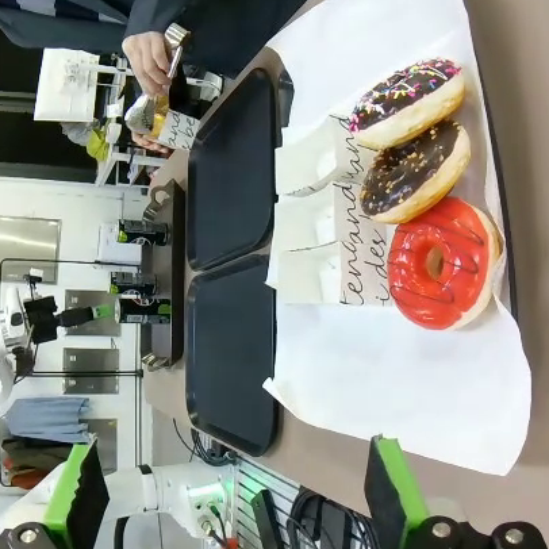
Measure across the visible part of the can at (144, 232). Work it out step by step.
Real size ≈ 10.8 cm
Edge pixels: (117, 230), (167, 234)
Size in pixels = √((167 - 117)² + (234 - 230)²) = 50 px
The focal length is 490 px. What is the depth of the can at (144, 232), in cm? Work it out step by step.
Depth = focal length × real size / size in pixels = 490 × 10.8 / 50 = 105.8 cm
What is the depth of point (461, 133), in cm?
27.8
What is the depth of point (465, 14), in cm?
28.5
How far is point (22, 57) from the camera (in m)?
3.30
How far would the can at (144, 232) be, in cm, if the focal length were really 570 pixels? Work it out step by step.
Depth = focal length × real size / size in pixels = 570 × 10.8 / 50 = 123.1 cm
